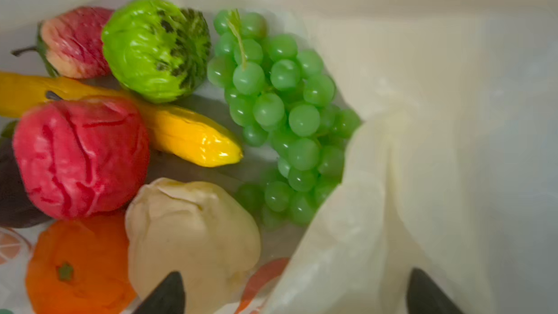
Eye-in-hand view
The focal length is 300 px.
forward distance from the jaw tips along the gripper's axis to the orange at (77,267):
5 centimeters
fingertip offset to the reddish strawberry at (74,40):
left by 15 centimeters; up by 4 centimeters; forward by 14 centimeters
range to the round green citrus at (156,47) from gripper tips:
15 centimeters
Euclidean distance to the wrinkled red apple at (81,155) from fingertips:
14 centimeters
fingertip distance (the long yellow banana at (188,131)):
13 centimeters
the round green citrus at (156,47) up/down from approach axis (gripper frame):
up by 4 centimeters
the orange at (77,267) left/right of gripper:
left
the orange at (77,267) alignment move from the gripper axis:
left by 13 centimeters; down by 6 centimeters
